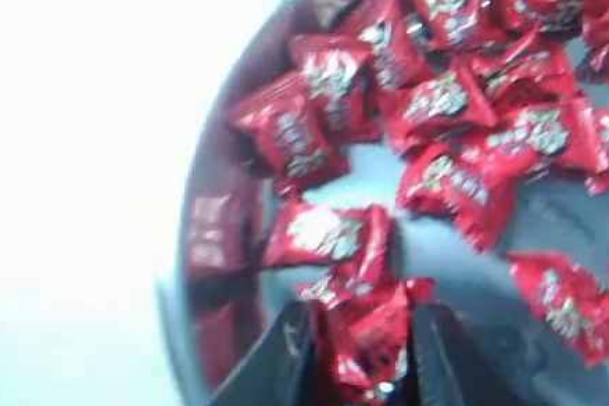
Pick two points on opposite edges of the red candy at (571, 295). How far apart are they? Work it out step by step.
Actual span ≈ 2.1 cm
Edge pixels: (546, 321), (592, 275)
Span in the image = √((592 - 546)² + (321 - 275)²) = 65 px
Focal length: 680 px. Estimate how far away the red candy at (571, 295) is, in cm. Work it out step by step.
Distance = focal length · actual span / span in the image = 680 · 2.1 / 65 = 22.0 cm
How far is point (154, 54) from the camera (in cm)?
27.5
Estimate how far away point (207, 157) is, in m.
0.221
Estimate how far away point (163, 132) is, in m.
0.269
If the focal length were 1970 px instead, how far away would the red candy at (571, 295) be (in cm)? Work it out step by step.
Distance = focal length · actual span / span in the image = 1970 · 2.1 / 65 = 63.6 cm
